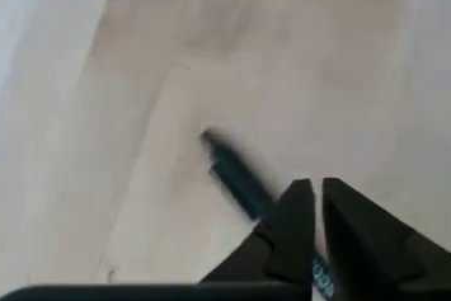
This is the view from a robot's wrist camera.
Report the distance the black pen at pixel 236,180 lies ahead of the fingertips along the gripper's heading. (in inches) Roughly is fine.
2 inches more.
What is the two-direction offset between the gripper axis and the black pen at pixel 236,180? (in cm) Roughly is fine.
Go 3 centimetres left and 3 centimetres down.
